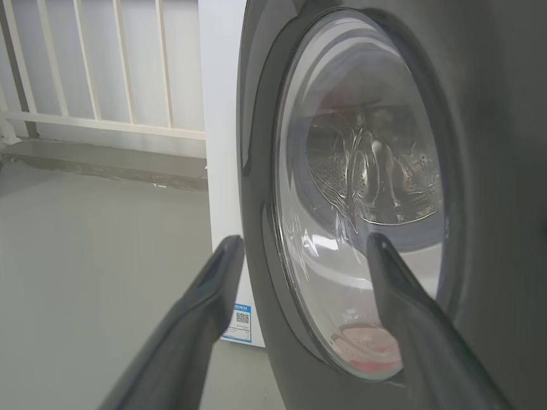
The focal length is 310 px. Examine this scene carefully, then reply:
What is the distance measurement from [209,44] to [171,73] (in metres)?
0.84

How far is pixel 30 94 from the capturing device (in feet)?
4.35

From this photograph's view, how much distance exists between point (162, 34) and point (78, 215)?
0.68 m

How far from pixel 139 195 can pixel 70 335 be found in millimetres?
652

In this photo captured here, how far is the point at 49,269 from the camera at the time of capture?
866 millimetres

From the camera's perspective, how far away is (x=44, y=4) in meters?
1.12

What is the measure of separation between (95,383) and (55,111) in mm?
1220

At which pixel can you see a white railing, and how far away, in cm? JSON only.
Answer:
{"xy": [83, 49], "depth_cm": 117.3}

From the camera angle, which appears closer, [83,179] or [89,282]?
[89,282]

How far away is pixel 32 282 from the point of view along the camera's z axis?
0.82 metres

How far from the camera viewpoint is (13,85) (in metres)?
1.30

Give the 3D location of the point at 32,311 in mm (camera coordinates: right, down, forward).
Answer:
(-542, 240, 737)

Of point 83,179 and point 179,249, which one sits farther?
point 83,179

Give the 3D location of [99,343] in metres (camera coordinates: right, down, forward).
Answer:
(-0.354, 0.285, 0.669)

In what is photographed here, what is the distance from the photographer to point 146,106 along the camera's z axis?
1.24 meters

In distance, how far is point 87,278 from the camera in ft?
2.74

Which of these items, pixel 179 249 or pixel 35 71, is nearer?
pixel 179 249

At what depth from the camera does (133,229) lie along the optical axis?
103.9cm
